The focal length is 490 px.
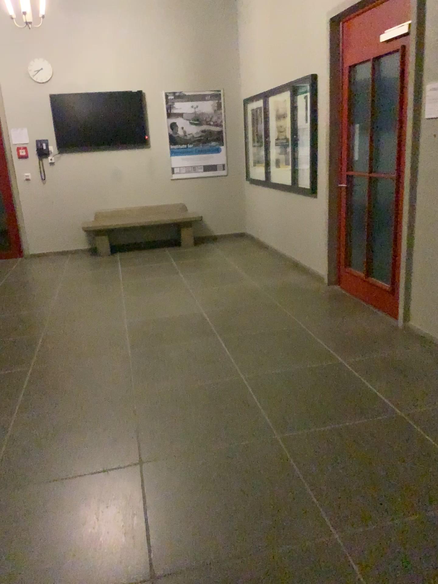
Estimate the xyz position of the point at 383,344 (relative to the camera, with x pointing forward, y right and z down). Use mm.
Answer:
(3412, 1158, 413)

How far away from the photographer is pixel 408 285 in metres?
3.54

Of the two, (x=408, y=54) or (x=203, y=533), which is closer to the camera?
(x=203, y=533)

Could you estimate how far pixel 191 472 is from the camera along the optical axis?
88.0 inches

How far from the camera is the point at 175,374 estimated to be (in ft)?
10.5

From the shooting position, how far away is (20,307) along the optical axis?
4.80 meters

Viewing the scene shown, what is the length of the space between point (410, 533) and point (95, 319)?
10.4ft

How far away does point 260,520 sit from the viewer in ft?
6.31

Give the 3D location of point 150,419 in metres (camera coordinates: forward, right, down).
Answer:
(2.68, -0.37, 0.74)

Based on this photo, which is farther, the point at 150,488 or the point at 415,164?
the point at 415,164

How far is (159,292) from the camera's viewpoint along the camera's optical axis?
494 centimetres

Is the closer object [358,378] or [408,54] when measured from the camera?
[358,378]

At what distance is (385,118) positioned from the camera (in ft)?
12.0

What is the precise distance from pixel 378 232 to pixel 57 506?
3.07 meters

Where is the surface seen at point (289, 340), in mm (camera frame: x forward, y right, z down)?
(3605, 531, 402)

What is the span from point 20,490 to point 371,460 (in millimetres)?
1596

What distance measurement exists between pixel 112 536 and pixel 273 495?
0.67 m

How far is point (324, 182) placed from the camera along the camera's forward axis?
4734mm

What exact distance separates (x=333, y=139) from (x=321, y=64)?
794mm

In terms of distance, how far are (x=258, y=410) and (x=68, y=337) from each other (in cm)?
192

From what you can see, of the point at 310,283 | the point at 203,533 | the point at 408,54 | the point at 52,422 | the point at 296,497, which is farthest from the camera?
the point at 310,283

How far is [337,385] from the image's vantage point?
2.91 m

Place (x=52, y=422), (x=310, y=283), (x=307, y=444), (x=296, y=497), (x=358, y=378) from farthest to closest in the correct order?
1. (x=310, y=283)
2. (x=358, y=378)
3. (x=52, y=422)
4. (x=307, y=444)
5. (x=296, y=497)
